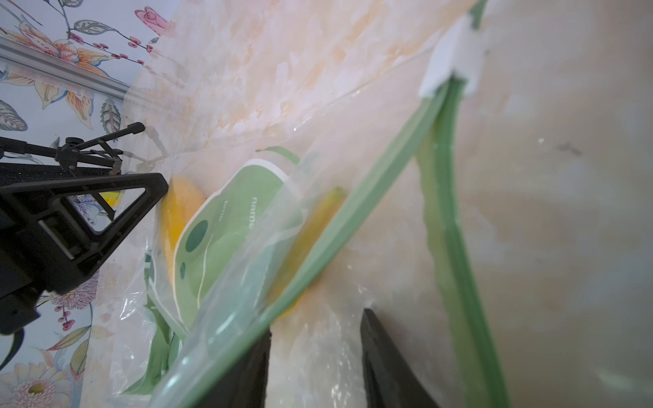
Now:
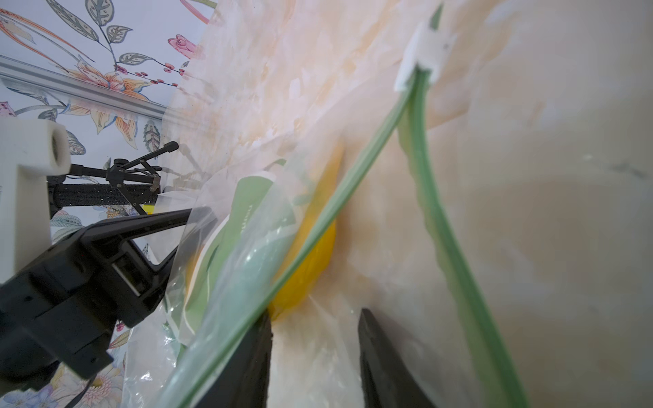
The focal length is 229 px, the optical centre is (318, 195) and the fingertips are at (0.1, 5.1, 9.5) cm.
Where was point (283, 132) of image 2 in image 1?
[269, 114]
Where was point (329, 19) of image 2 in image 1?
[320, 7]
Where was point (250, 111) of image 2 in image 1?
[231, 92]
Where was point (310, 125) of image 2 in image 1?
[299, 109]
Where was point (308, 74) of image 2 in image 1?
[297, 58]
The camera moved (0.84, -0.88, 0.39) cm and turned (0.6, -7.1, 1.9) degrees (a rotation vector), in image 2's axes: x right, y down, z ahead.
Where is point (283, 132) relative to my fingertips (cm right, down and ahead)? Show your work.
In image 1: (269, 114)
Lens distortion: small
Without the rotation = (269, 114) rotated by (-0.6, 7.1, -1.9) degrees = (296, 119)
Parallax in x = 296 − 283 = 13 px
Pixels from centre = 296 − 318 = -22 px
Depth = (focal length × move right − pixels from centre × move ahead) / parallax = (229 × 0.84 − (-22) × 0.39) / 13 = (192.36 − (-8.58)) / 13 = 200.94 / 13 = 15.5 cm
Right of the camera ≈ -2.4 cm
Down from the camera ≈ -4.0 cm
From the fingertips = (right, down, depth) − fingertips = (-2.4, -4.0, 15.5) − (0.1, 5.1, 9.5) = (-2.5, -9.1, 6.0) cm
Would closing now pinch that exact spot? no
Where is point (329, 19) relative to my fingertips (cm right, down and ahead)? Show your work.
In image 1: (320, 7)
Lens distortion: small
Without the rotation = (320, 7) rotated by (-0.6, 7.1, -1.9) degrees = (342, 9)
Parallax in x = 342 − 329 = 13 px
Pixels from centre = 342 − 318 = 24 px
Depth = (focal length × move right − pixels from centre × move ahead) / parallax = (229 × 0.84 − 24 × 0.39) / 13 = (192.36 − 9.36) / 13 = 183 / 13 = 14.1 cm
Right of the camera ≈ 0.7 cm
Down from the camera ≈ -10.1 cm
From the fingertips = (right, down, depth) − fingertips = (0.7, -10.1, 14.1) − (0.1, 5.1, 9.5) = (0.6, -15.2, 4.6) cm
Would closing now pinch that exact spot? no
